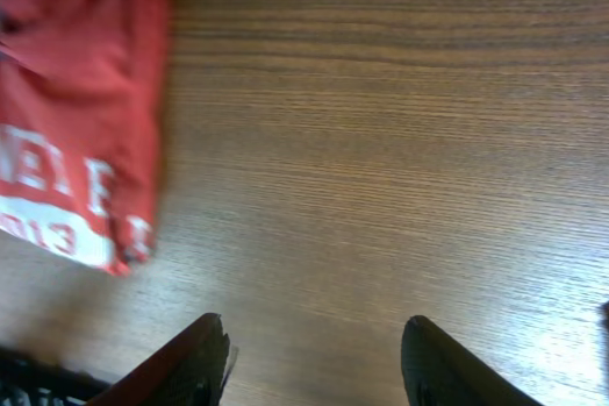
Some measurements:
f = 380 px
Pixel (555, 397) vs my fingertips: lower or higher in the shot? lower
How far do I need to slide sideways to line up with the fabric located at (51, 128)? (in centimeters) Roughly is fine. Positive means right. -19
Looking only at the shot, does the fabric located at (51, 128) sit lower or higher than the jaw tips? higher
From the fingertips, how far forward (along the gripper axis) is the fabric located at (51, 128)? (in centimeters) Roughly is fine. 19
